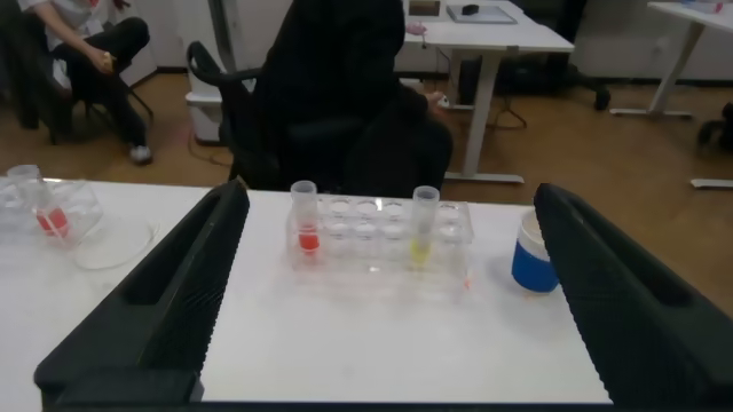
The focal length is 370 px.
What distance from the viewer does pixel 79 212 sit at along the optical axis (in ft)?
1.94

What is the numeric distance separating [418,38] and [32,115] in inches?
89.42

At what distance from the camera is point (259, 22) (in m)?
2.96

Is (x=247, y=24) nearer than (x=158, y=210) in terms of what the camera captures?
No

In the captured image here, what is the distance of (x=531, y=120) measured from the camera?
100.76 inches

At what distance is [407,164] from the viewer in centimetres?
116.4

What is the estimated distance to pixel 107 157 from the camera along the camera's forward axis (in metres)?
2.14

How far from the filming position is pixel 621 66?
10.084 feet

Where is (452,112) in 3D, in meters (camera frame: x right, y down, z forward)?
(0.647, -0.708, 2.702)

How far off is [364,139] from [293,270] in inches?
23.15

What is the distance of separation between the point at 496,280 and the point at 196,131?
85.29 inches

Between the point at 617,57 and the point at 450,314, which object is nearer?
the point at 450,314

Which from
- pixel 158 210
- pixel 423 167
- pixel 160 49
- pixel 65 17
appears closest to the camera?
pixel 158 210

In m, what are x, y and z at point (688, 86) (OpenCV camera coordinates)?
(2.733, -1.040, 3.094)

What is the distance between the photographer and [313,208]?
1.498ft

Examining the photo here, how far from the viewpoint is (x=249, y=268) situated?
510 millimetres

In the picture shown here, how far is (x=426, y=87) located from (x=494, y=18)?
128.1 centimetres

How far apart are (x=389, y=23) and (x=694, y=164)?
2.23m

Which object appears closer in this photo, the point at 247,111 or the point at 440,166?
the point at 247,111

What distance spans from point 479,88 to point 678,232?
3.623 ft

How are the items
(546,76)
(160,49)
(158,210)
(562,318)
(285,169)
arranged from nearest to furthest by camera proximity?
(562,318), (158,210), (285,169), (546,76), (160,49)

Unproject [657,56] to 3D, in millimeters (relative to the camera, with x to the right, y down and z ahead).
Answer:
(2396, -1251, 2998)

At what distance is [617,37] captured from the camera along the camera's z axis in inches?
115.87
